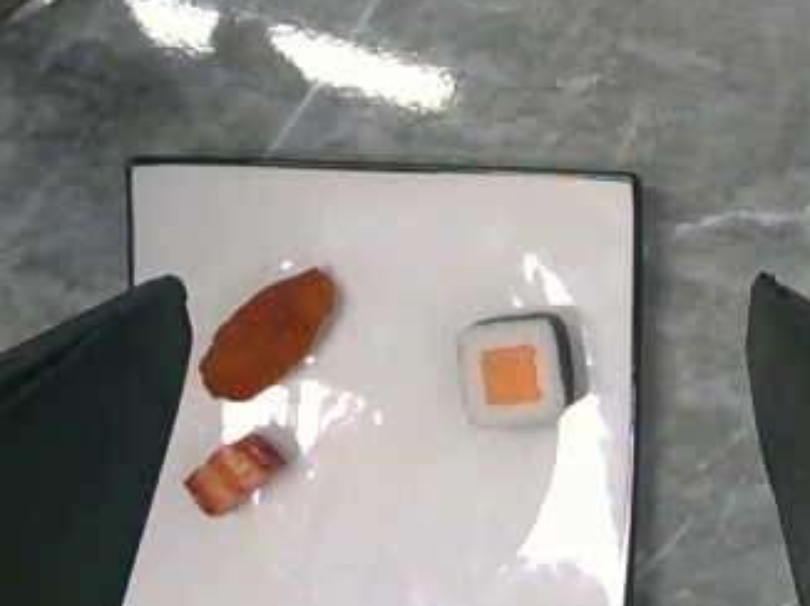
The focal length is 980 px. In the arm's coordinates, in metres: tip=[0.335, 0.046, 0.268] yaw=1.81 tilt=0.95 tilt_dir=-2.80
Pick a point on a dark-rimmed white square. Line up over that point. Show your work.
Dark-rimmed white square: at (391, 560)
Spot straight below the gripper: (580, 266)
Offset right in the picture ≈ -0.078 m
Offset up in the picture ≈ -0.120 m
Picture right, in the arm's axes = (cos(yaw), sin(yaw)) = (cos(1.81), sin(1.81)) = (-0.237, 0.972)
Picture up, in the arm's axes = (-sin(yaw), cos(yaw)) = (-0.972, -0.237)
Move = offset right × picture right + offset up × picture up = -0.078 × (-0.237, 0.972) + (-0.120) × (-0.972, -0.237) = (0.135, -0.047) m
Target = tip + move = (0.335, 0.046) + (0.135, -0.047) = (0.470, -0.001) m
Distance to move = √(0.135² + (-0.047)²) = 0.143 m
Lined up to begin with (within 0.02 m)? 0.143 ≥ 0.02, so no
